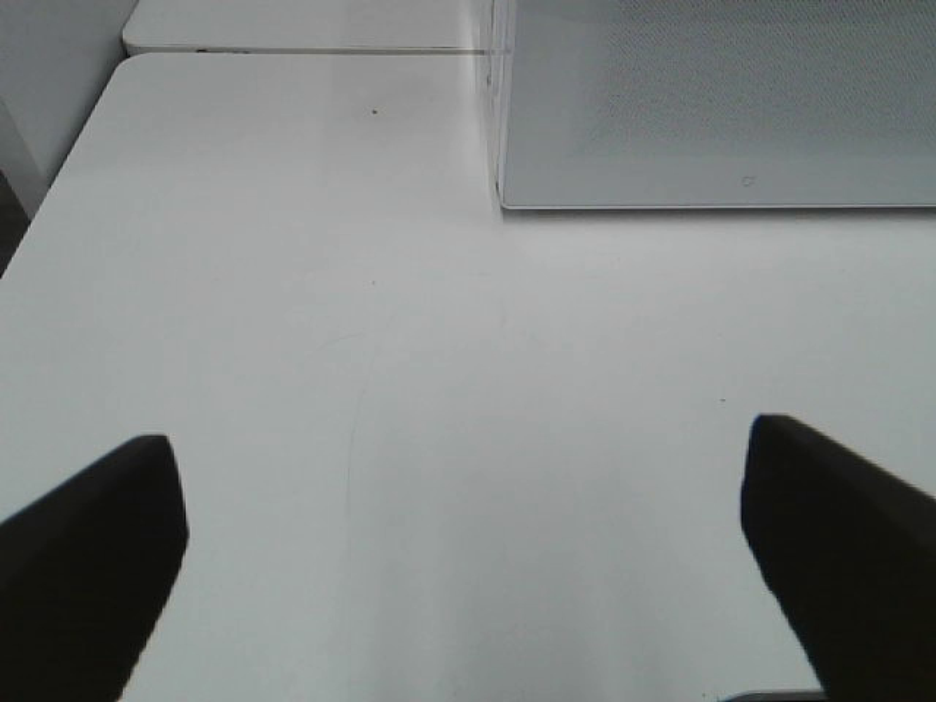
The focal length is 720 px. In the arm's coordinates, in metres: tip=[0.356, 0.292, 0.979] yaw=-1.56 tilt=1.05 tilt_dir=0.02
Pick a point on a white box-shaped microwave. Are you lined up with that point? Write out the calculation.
White box-shaped microwave: pixel (632, 103)
Spot straight below the gripper: below the picture
Error right in the picture ≈ 0.109 m
Error up in the picture ≈ 0.351 m
Picture right, in the arm's axes = (cos(yaw), sin(yaw)) = (cos(-1.56), sin(-1.56)) = (0.011, -1.000)
Picture up, in the arm's axes = (-sin(yaw), cos(yaw)) = (1.000, 0.011)
Move = error right · picture right + error up · picture up = 0.109 · (0.011, -1.000) + 0.351 · (1.000, 0.011) = (0.352, -0.105) m
New position = tip + move = (0.356, 0.292) + (0.352, -0.105) = (0.708, 0.187) m
Length of the move = √(0.352² + (-0.105)²) = 0.367 m
Lined up (within 0.02 m)? 0.367 ≥ 0.02, so no
